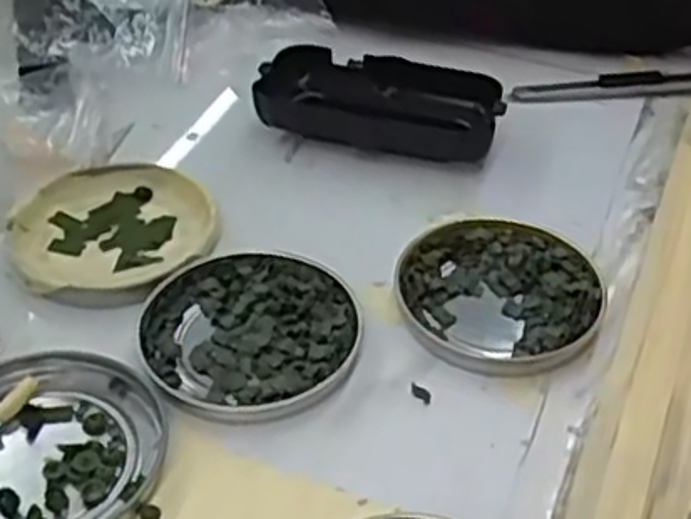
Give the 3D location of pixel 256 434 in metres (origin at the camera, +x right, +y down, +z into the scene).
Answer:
(-0.030, 0.059, 0.345)

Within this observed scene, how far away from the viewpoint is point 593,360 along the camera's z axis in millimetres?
365

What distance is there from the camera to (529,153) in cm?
46.9

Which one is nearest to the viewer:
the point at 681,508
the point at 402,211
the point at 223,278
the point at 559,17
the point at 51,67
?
the point at 681,508

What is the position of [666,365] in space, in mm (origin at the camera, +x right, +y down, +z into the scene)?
(115, 38, 359)

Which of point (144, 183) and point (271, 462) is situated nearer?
point (271, 462)

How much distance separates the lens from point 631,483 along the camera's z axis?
1.063 feet

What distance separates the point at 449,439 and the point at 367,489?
34mm

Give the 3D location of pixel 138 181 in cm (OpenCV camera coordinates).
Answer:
(-8.9, -3.3, 43.9)

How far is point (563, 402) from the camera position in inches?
13.94

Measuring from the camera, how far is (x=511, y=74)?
518 millimetres

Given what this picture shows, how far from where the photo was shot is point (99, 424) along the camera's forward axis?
34.3cm

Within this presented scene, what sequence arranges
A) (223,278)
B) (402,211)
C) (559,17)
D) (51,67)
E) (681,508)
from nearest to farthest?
(681,508)
(223,278)
(402,211)
(51,67)
(559,17)

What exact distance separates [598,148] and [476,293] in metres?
0.12

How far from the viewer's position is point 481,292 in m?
0.40

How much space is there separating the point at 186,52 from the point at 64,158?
11.0cm

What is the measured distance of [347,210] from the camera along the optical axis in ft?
1.48

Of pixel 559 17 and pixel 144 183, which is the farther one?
pixel 559 17

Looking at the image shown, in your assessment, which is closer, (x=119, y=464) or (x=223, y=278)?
(x=119, y=464)

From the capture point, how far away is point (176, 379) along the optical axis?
0.36 meters

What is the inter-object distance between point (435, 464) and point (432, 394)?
0.03 m

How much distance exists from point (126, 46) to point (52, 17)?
0.143ft

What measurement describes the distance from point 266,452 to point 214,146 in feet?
0.58
